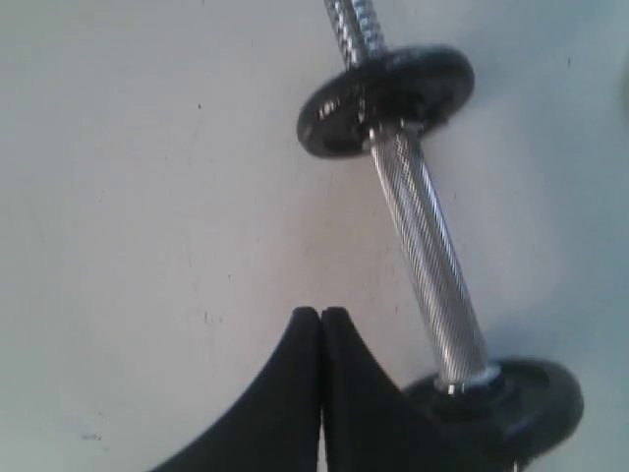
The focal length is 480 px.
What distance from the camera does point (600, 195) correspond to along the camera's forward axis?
26.7cm

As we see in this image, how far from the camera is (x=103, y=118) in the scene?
33.6 cm

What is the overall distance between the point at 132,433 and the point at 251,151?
19.3cm

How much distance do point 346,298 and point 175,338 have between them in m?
0.113

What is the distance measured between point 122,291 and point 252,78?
164mm

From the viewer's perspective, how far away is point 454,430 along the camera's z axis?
21.0 cm

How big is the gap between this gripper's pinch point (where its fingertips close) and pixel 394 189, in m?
0.132

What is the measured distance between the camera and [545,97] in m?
0.280

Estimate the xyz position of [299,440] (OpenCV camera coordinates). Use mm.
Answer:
(-2, 31, 66)

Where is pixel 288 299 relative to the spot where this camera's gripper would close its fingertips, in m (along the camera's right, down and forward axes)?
(-0.017, 0.021, 0.179)

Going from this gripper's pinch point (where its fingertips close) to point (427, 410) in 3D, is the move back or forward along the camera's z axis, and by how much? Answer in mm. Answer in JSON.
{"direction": "forward", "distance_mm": 103}

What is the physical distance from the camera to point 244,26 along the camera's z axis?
1.057 feet

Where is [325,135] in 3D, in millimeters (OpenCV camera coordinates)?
(6, -39, 238)

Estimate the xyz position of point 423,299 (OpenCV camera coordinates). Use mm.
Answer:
(53, 41, 232)

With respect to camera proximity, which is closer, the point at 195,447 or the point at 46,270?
the point at 195,447

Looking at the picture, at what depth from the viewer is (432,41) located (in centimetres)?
29.6

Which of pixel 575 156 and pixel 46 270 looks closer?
pixel 575 156

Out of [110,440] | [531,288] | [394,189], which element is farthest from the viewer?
[110,440]

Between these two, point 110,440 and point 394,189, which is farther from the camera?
point 110,440

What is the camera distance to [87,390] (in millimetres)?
318

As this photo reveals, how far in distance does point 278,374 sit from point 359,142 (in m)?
0.181

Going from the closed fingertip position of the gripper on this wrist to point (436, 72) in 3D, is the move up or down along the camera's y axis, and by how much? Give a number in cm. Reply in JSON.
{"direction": "up", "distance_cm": 9.4}

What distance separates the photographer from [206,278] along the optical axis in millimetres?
310

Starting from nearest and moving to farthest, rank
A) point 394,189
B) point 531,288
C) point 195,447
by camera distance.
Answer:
point 195,447 < point 394,189 < point 531,288

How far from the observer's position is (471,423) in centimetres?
20.9

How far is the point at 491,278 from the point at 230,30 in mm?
227

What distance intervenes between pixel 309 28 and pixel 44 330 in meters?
0.266
